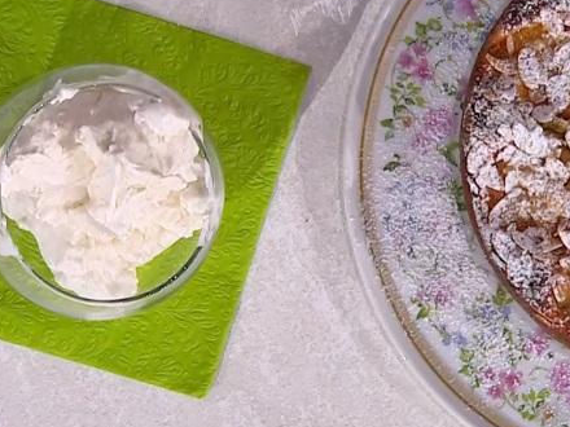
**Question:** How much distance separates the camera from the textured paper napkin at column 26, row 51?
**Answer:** Approximately 0.596 metres.

